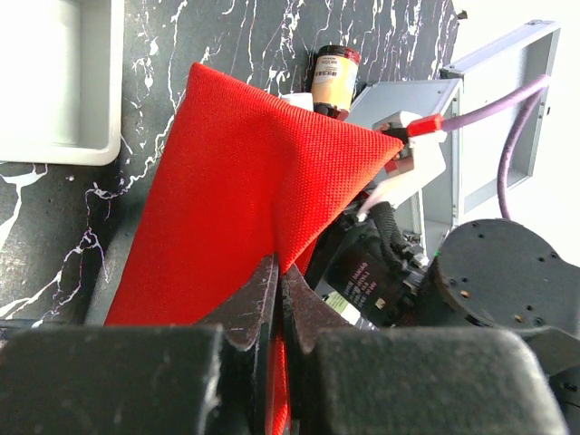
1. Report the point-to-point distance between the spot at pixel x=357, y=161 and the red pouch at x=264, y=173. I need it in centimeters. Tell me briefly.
Straight line: 3.9 cm.
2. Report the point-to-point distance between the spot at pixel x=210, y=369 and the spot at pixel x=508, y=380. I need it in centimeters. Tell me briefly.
Straight line: 2.7 cm.
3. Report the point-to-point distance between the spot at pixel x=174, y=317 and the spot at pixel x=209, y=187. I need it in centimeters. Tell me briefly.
Straight line: 6.8 cm.
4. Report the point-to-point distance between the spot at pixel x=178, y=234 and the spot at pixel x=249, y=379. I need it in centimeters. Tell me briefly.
Straight line: 13.3 cm.
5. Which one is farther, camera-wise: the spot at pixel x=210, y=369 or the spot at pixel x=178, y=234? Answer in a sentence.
The spot at pixel x=178, y=234 sits farther back.
